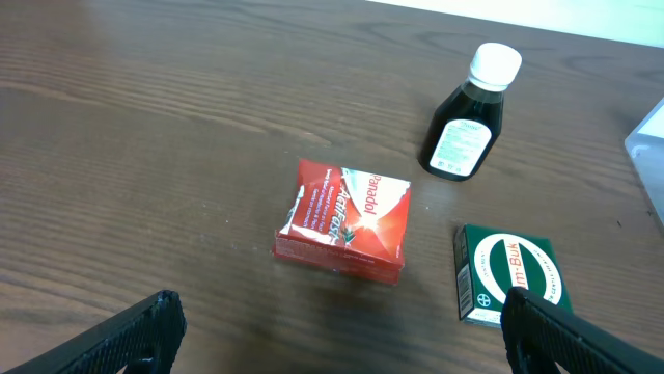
Sorting the image centre and the barcode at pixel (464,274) by x descending, which comes first, the object or the centre?
1. the object
2. the centre
1.

From the camera's view, does the barcode add to the count of things on the gripper's right side?
1. yes
2. no
1.

Scanning the image from left to right, would you reach the white cap at pixel (496,60) after or before the gripper?
1. after
2. before
1.

If the image were rotated a full 360 degrees, which side would the white cap at pixel (496,60) be on, left or right?
1. left
2. right
2.

